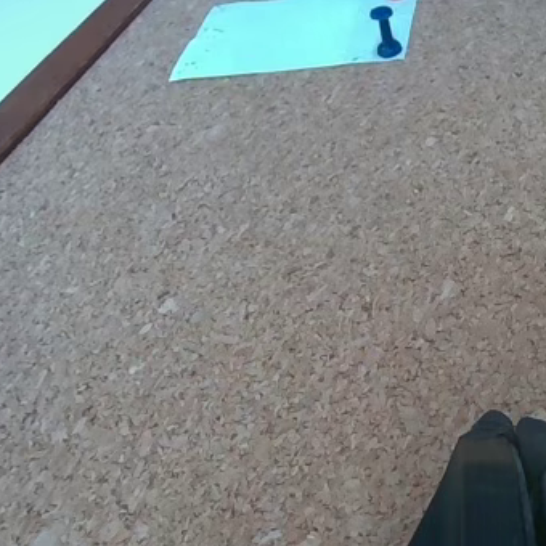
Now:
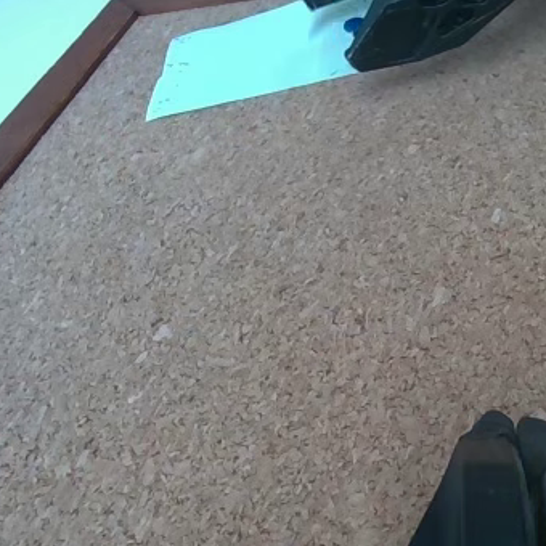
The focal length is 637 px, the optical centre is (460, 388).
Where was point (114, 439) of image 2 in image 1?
[113, 408]
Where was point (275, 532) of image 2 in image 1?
[268, 512]
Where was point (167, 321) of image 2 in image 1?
[174, 295]
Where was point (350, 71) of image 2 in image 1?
[373, 58]
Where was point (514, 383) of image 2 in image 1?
[517, 381]
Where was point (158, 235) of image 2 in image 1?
[169, 208]
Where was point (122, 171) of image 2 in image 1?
[138, 141]
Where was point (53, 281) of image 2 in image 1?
[61, 247]
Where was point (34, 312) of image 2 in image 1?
[40, 276]
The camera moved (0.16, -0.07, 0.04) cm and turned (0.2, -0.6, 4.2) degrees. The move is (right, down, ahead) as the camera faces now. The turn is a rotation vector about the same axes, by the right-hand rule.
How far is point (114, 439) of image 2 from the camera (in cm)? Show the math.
In image 1: (113, 408)
Lens distortion: small
Without the rotation = (113, 408) rotated by (-0.2, 0.6, -4.2) degrees = (124, 435)
Disparity in x = 124 - 114 = 10 px
Pixels from centre = 124 - 460 = -336 px
Depth = (focal length * move right - pixels from centre * move ahead) / disparity = (637 * 0.16 - (-336) * 0.04) / 10 = (101.92 - (-13.44)) / 10 = 115.36 / 10 = 11.5 cm
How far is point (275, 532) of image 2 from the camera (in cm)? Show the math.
In image 1: (268, 512)
Lens distortion: small
Without the rotation = (268, 512) rotated by (-0.2, 0.6, -4.2) degrees = (285, 527)
Disparity in x = 285 - 275 = 10 px
Pixels from centre = 285 - 460 = -175 px
Depth = (focal length * move right - pixels from centre * move ahead) / disparity = (637 * 0.16 - (-175) * 0.04) / 10 = (101.92 - (-7)) / 10 = 108.92 / 10 = 10.9 cm
